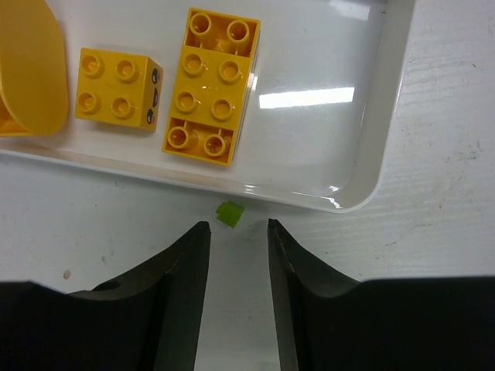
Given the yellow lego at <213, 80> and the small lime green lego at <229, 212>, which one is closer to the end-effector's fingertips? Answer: the small lime green lego
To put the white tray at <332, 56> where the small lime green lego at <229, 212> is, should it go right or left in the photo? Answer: left
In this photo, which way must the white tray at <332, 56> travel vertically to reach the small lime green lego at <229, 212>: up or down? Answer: down
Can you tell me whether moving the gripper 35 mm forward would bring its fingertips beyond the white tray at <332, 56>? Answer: no
